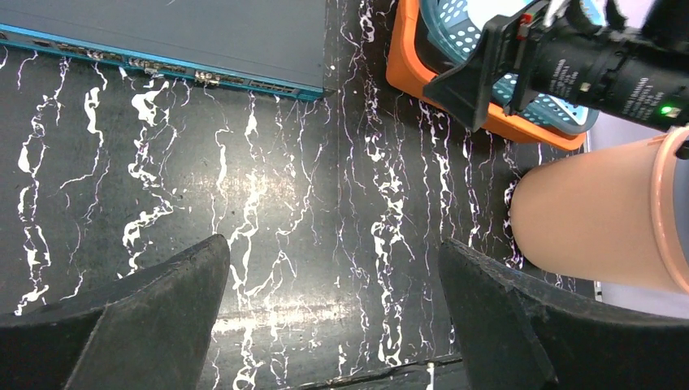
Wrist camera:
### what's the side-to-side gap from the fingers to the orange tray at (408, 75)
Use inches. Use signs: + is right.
+3.9

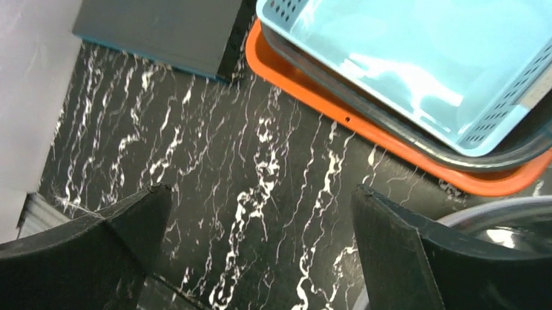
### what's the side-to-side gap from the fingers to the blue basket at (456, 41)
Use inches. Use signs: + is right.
+9.0

